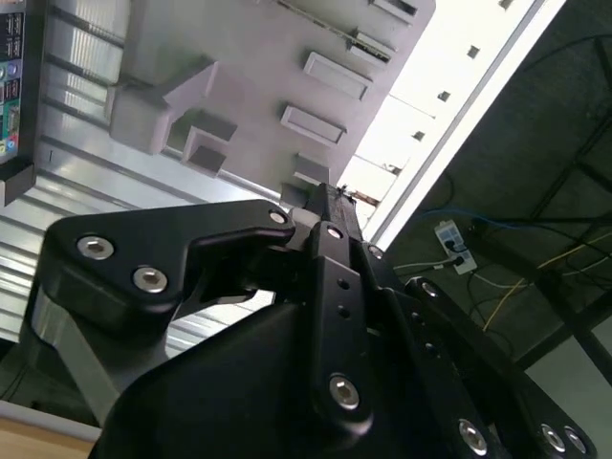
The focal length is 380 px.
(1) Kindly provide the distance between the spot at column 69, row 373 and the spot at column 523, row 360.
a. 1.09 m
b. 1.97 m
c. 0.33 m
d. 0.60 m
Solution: b
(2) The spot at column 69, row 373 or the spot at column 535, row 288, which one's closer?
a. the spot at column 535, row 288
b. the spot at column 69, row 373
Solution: b
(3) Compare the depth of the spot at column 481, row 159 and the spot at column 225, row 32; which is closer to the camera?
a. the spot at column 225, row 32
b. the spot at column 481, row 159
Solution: a
